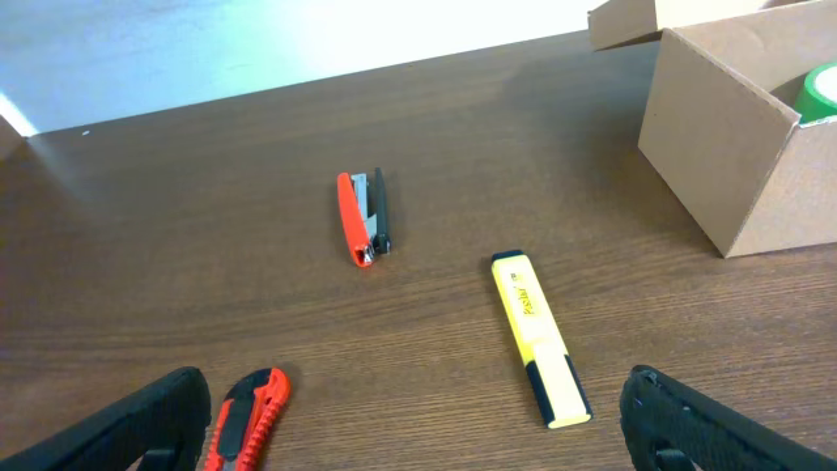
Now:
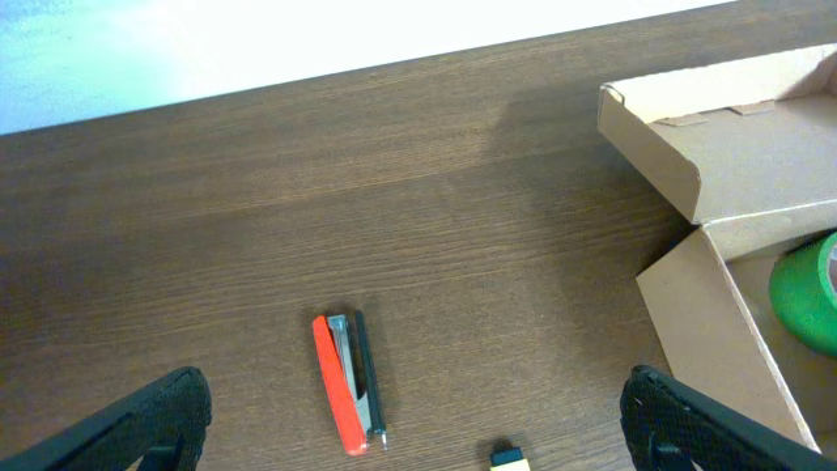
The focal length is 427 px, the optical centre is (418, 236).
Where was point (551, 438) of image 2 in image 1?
[557, 254]
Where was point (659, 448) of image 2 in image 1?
on the gripper
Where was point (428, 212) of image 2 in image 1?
[448, 126]
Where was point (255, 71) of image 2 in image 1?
[322, 62]
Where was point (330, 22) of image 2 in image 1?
[381, 19]
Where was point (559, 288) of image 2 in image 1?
[563, 159]
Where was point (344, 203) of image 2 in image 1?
[378, 126]
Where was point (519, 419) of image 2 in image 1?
[524, 242]
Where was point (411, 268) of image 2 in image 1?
[429, 156]
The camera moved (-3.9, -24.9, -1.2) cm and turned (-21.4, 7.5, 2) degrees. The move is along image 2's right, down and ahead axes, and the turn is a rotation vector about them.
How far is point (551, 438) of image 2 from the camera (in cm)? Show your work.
In image 1: (557, 254)
Lens distortion: small
With the camera's turn undone = (557, 254) rotated by (21.4, -7.5, -2) degrees = (501, 87)
Disparity in y = 87 - 438 = -351 px
Pixels from centre = 87 - 236 = -149 px
Depth = (focal length * move down - pixels from centre * move ahead) / disparity = (427 * (-24.9) - (-149) * (-1.2)) / (-351) = (-10632.3 - 178.8) / (-351) = -10811.1 / (-351) = 30.8 cm
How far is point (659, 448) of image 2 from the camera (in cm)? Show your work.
In image 1: it moves with the camera, so can't triangulate
Estimated depth ~ 8.2 cm
